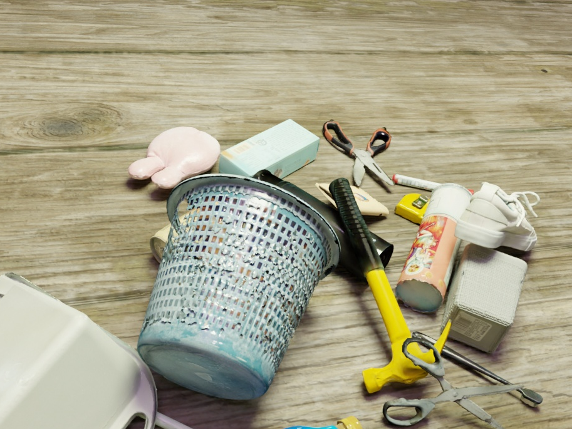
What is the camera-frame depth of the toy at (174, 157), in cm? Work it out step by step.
Edge pixels: (131, 177), (215, 138)
Physical span across the line of sight ≈ 15.2 cm
Apparent span = √((215 − 131)² + (177 − 138)²) = 93 px
Focal length ≈ 570 px
Distance from the camera = focal length × physical span ÷ apparent span = 570 × 15.2 ÷ 93 = 93.2 cm
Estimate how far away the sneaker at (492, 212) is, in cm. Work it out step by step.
Edge pixels: (457, 221), (537, 239)
Physical span across the line of sight ≈ 12.2 cm
Apparent span = √((537 − 457)² + (239 − 221)²) = 82 px
Distance from the camera = focal length × physical span ÷ apparent span = 570 × 12.2 ÷ 82 = 84.8 cm
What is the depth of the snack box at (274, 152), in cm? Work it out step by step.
Edge pixels: (221, 173), (309, 131)
Physical span across the line of sight ≈ 16.9 cm
Apparent span = √((309 − 221)² + (173 − 131)²) = 98 px
Distance from the camera = focal length × physical span ÷ apparent span = 570 × 16.9 ÷ 98 = 98.3 cm
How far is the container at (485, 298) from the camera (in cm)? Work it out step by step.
Edge pixels: (499, 251), (468, 345)
Physical span across the line of sight ≈ 13.8 cm
Apparent span = √((499 − 468)² + (345 − 251)²) = 99 px
Distance from the camera = focal length × physical span ÷ apparent span = 570 × 13.8 ÷ 99 = 79.5 cm
